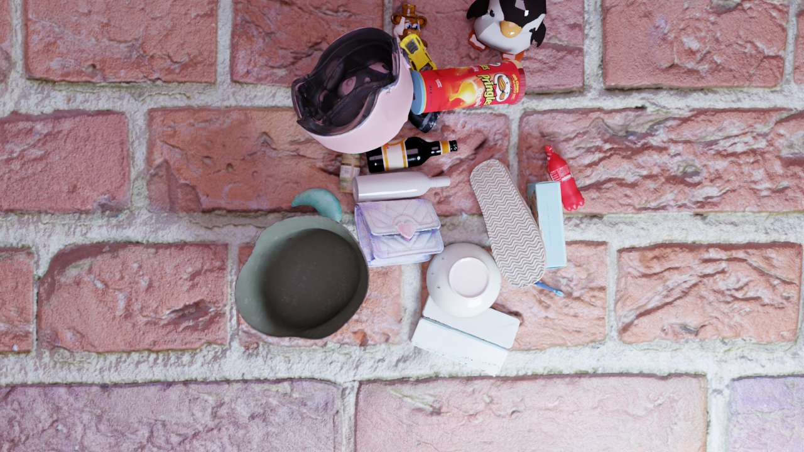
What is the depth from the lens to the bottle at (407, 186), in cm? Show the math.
Edges: (352, 189), (450, 180)
Physical size across the view ≈ 19.6 cm
Size in the image = √((450 - 352)² + (189 - 180)²) = 98 px
Focal length ≈ 580 px
Distance = focal length × physical size / size in the image = 580 × 19.6 / 98 = 116.0 cm
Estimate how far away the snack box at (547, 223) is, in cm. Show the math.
Edges: (542, 181), (553, 269)
Physical size across the view ≈ 17.8 cm
Size in the image = √((553 - 542)² + (269 - 181)²) = 89 px
Distance = focal length × physical size / size in the image = 580 × 17.8 / 89 = 116.0 cm
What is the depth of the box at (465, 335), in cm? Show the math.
Edges: (422, 312), (511, 346)
Physical size across the view ≈ 19.8 cm
Size in the image = √((511 - 422)² + (346 - 312)²) = 95 px
Distance = focal length × physical size / size in the image = 580 × 19.8 / 95 = 120.9 cm
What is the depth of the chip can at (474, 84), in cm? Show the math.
Edges: (413, 93), (525, 82)
Physical size across the view ≈ 21.6 cm
Size in the image = √((525 - 413)² + (93 - 82)²) = 113 px
Distance = focal length × physical size / size in the image = 580 × 21.6 / 113 = 110.9 cm
